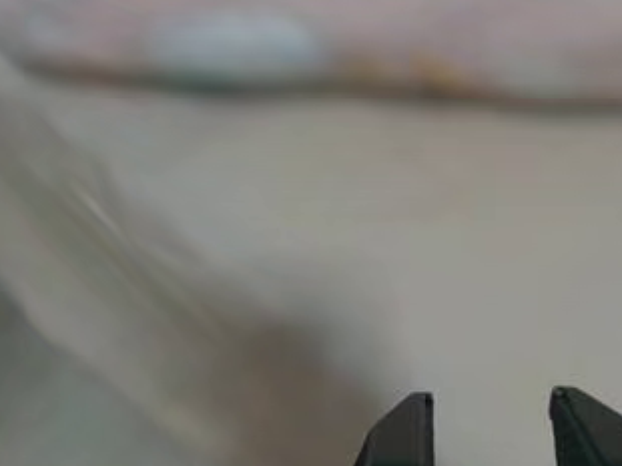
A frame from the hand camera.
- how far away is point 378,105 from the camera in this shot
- In camera coordinates, point 378,105 has a depth of 34.3cm.
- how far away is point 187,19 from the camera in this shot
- In camera coordinates, point 187,19 has a depth of 32.3cm.
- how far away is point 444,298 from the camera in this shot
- In camera coordinates, point 444,298 has a depth of 35.3cm.
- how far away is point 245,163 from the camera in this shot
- In camera coordinates, point 245,163 has a depth of 37.6cm.
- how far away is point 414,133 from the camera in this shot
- In camera coordinates, point 414,133 has a depth of 37.9cm.
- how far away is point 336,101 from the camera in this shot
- In camera coordinates, point 336,101 has a depth of 34.2cm.
